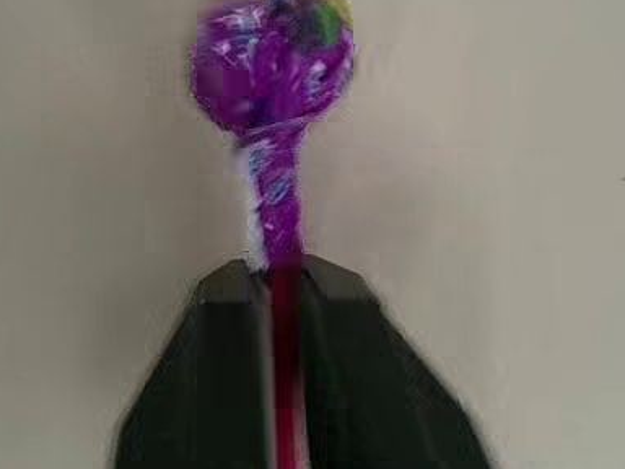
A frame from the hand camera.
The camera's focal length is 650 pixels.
the purple lollipop seen at (272, 48) depth from viewpoint ... 0.085 m.
the spot at (336, 65) depth from viewpoint ... 0.090 m.
the spot at (463, 191) depth from viewpoint ... 0.115 m.
the spot at (446, 254) depth from viewpoint ... 0.112 m.
the spot at (293, 210) depth from viewpoint ... 0.095 m.
the spot at (274, 310) depth from viewpoint ... 0.094 m.
